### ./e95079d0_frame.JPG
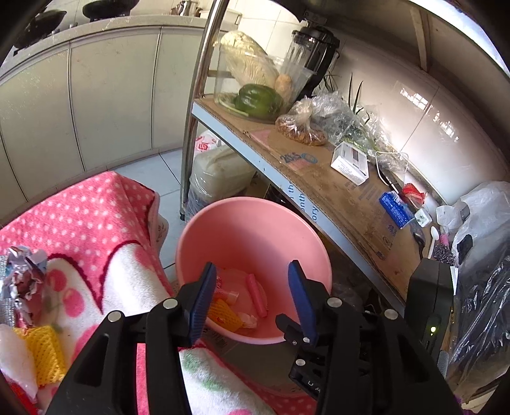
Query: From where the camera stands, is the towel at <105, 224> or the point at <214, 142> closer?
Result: towel at <105, 224>
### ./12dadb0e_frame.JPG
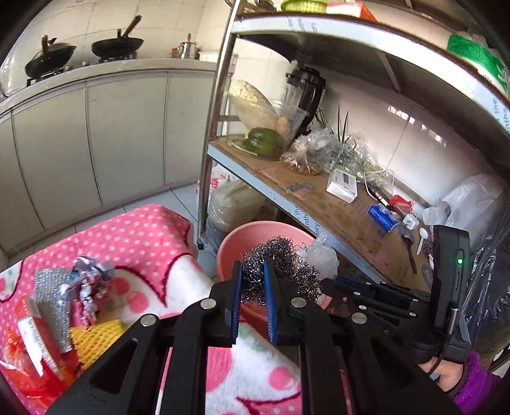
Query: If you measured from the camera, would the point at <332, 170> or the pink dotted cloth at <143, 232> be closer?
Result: pink dotted cloth at <143, 232>
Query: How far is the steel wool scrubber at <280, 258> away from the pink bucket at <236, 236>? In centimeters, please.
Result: 26.0
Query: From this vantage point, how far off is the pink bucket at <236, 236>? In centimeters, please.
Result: 38.5
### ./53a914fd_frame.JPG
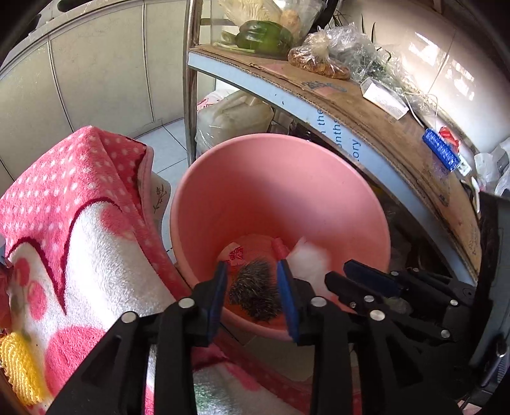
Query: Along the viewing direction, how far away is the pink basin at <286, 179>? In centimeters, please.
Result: 28.2
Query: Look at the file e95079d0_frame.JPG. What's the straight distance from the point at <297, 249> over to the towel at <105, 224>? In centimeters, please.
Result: 30.8
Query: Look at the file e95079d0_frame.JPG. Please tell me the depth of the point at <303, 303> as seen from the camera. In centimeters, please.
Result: 8.7
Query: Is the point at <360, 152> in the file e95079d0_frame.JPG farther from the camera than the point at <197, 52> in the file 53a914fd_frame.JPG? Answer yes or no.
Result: Yes.
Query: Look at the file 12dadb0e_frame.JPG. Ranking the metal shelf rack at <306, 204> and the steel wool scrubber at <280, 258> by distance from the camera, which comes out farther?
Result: metal shelf rack
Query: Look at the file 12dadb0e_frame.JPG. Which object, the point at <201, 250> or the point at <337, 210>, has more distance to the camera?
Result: point at <201, 250>
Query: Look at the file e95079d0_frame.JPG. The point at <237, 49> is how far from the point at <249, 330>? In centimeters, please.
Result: 62.1
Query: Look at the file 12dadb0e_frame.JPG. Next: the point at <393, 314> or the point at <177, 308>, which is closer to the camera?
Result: point at <393, 314>
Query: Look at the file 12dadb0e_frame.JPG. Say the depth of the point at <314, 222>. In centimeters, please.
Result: 39.9
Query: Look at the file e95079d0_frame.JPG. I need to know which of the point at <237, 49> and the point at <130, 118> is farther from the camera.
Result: point at <130, 118>
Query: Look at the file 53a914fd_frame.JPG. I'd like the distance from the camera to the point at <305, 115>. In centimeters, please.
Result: 23.4
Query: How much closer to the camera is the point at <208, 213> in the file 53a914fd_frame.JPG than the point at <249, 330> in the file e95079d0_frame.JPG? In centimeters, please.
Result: 14.7
